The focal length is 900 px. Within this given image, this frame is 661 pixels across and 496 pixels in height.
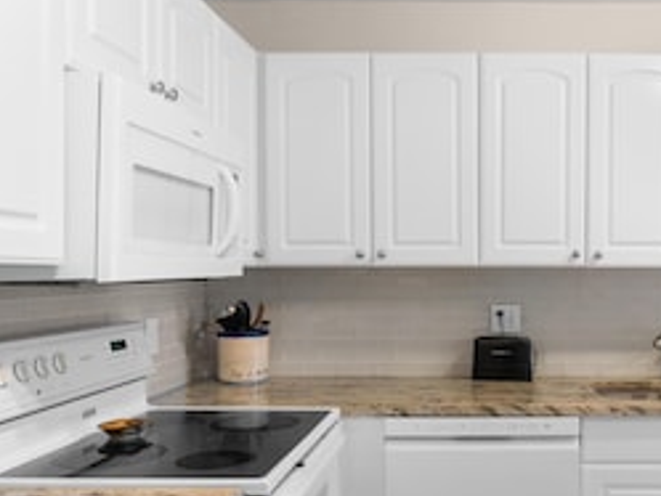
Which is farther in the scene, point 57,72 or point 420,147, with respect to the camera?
point 420,147

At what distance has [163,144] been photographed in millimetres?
2123

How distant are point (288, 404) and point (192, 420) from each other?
0.40m

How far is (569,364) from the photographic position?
3.30 m

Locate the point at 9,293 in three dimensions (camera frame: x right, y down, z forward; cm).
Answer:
(-70, 10, 225)

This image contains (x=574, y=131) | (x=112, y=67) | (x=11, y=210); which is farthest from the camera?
(x=574, y=131)

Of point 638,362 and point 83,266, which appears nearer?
point 83,266

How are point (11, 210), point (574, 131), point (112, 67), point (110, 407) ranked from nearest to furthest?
point (11, 210) < point (112, 67) < point (110, 407) < point (574, 131)

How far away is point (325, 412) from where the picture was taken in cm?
265

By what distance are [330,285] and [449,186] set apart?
669 mm

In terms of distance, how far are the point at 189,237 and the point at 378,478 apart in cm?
97

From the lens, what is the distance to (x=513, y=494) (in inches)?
106

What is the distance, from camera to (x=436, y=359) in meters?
3.38

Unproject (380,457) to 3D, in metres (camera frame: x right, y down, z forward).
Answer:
(0.16, 0.64, 2.78)

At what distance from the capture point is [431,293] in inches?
133

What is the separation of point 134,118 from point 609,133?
5.53ft

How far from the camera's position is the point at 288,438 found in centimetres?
230

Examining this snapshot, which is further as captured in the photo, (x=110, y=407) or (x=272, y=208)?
(x=272, y=208)

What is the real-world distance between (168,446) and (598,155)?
1.66m

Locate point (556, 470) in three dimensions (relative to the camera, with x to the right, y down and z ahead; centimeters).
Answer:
(69, 69, 268)

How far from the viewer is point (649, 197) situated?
2.93 meters

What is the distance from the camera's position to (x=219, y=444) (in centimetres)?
226

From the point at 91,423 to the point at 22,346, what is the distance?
36 centimetres
